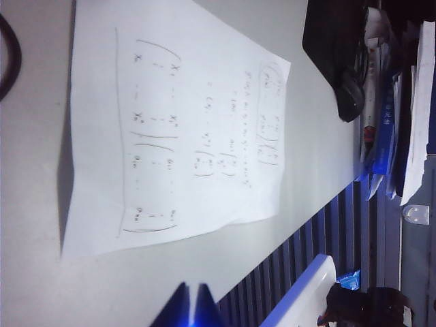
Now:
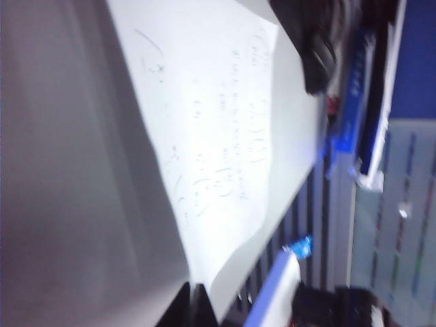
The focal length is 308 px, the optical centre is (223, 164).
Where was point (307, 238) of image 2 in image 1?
[355, 272]
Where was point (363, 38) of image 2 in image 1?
[391, 78]
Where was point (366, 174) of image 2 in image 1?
[401, 195]
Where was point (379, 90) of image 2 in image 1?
[408, 121]
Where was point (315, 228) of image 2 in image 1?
[363, 262]
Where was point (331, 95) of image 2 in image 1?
[368, 127]
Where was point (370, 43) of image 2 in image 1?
[396, 82]
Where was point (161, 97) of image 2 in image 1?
[229, 91]
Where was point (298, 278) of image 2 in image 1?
[334, 281]
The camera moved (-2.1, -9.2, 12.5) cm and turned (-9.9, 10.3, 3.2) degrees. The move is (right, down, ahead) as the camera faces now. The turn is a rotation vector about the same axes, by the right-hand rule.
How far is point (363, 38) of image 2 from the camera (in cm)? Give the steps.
Match in image 1: (391, 78)
Lens distortion: small
Corrected for the turn = (391, 78) rotated by (9.9, -10.3, -3.2) degrees = (327, 19)
Disparity in x = 327 - 363 = -36 px
Pixels from centre = 327 - 223 = 104 px
Depth = (focal length · move right - pixels from centre · move ahead) / disparity = (308 · (-2.1) - 104 · 12.5) / (-36) = (-646.8 - 1300) / (-36) = -1946.8 / (-36) = 54.1 cm
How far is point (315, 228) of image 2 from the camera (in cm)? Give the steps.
Match in image 1: (363, 262)
Lens distortion: small
Corrected for the turn = (363, 262) rotated by (9.9, -10.3, -3.2) degrees = (300, 196)
Disparity in y = 196 - 228 = -32 px
Pixels from centre = 196 - 164 = 32 px
Depth = (focal length · move down - pixels from centre · move ahead) / disparity = (308 · (-9.2) - 32 · 12.5) / (-32) = (-2833.6 - 400) / (-32) = -3233.6 / (-32) = 101.0 cm
